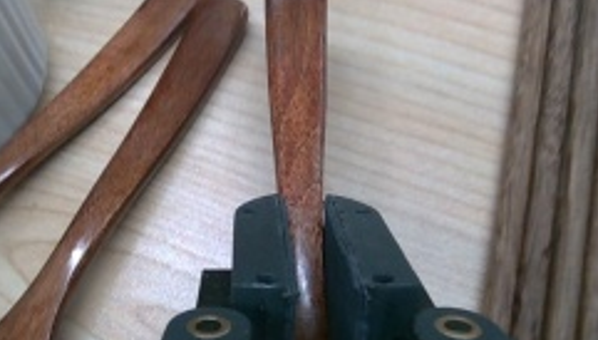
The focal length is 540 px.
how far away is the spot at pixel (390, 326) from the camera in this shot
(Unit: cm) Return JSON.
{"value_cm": 7.5}
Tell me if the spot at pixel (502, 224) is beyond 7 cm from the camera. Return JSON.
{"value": true}
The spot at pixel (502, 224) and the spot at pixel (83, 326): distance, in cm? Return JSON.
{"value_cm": 10.5}
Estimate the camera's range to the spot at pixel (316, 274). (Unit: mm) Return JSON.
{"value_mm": 91}
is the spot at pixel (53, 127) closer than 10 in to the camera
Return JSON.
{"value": true}
